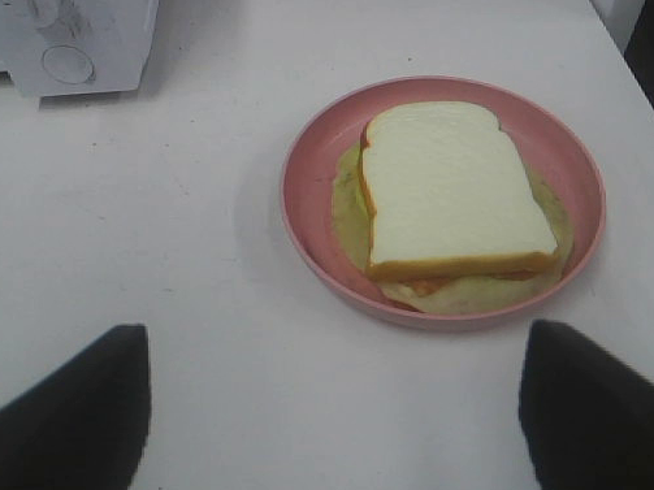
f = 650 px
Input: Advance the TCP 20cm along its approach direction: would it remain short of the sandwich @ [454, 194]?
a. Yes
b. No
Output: a. Yes
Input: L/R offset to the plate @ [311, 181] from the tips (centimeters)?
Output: left by 1.0cm
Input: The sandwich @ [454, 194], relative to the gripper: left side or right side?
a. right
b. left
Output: a. right
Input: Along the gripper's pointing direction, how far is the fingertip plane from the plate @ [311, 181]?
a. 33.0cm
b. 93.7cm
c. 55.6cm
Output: a. 33.0cm
